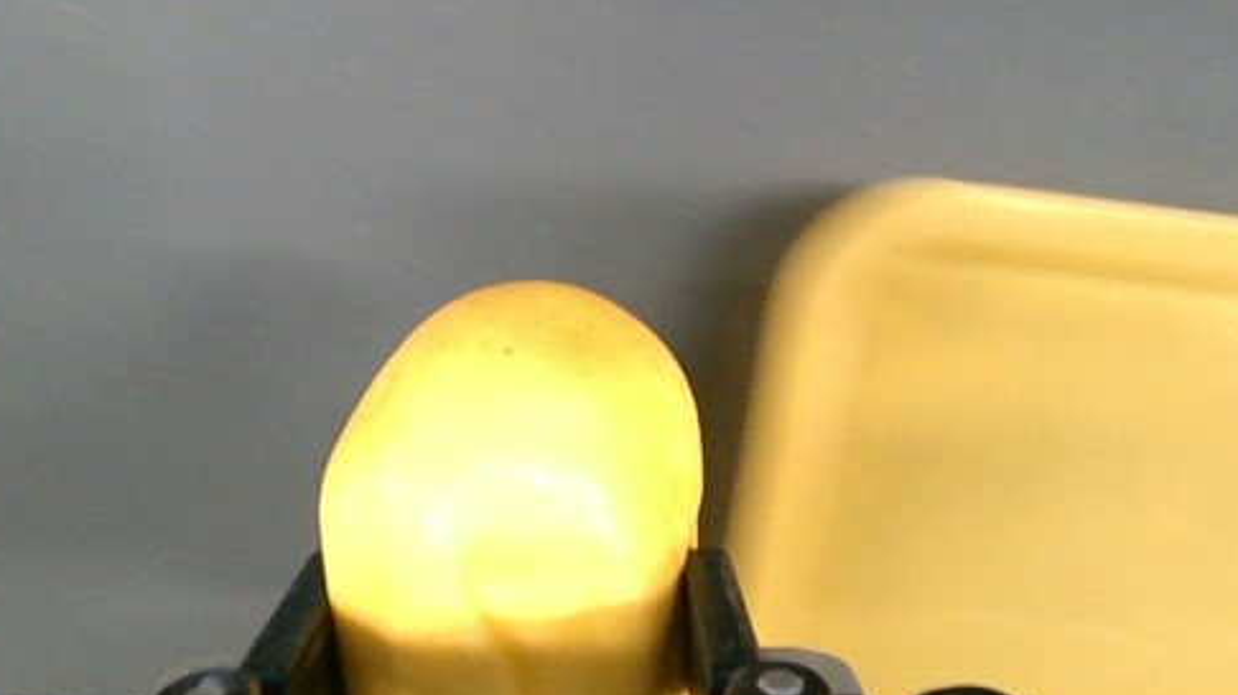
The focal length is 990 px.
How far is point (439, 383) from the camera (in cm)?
14.0
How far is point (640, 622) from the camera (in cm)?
13.8
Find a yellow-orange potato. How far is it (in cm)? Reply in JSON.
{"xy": [513, 492], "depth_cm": 13.2}
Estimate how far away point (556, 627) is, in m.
0.133
